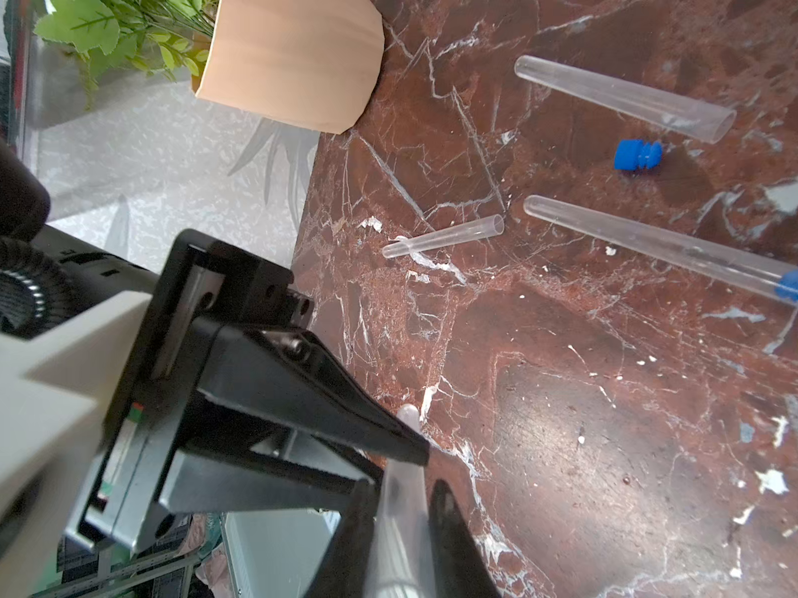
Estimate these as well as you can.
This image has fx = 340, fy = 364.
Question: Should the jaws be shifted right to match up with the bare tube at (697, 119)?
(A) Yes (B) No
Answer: A

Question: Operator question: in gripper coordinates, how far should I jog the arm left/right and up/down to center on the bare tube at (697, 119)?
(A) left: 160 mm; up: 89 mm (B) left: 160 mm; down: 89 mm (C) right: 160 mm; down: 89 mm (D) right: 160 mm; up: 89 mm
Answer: D

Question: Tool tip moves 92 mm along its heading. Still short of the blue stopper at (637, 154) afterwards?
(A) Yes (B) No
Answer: A

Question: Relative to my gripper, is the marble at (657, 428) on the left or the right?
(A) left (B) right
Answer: B

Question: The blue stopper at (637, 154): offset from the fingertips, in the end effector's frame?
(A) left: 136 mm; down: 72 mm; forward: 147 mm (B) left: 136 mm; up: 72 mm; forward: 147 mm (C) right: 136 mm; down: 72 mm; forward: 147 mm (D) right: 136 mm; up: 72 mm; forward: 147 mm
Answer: D

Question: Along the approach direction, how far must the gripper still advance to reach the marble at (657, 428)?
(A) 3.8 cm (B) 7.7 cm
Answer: B

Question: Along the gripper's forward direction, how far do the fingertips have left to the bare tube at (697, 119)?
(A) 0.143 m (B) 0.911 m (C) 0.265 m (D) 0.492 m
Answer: A

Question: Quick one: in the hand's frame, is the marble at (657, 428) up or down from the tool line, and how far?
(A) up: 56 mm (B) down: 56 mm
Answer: B

